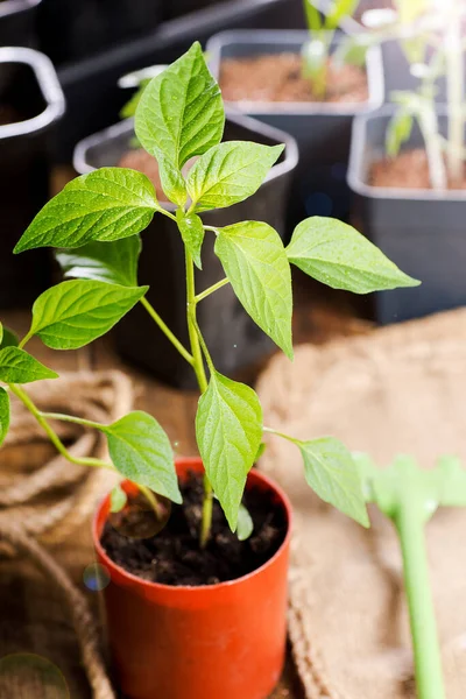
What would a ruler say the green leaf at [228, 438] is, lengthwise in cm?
5.2 cm
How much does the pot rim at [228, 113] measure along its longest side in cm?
11.6 cm
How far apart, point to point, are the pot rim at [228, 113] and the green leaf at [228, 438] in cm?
32.3 cm
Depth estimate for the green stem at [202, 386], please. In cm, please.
51.7 cm
